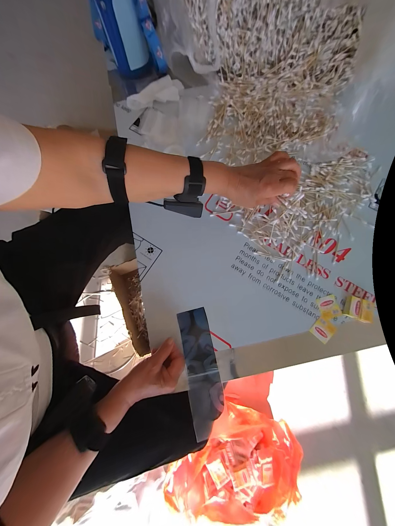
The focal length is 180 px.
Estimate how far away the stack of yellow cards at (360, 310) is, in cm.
37.3
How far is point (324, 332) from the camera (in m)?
0.372
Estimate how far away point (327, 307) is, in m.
0.381
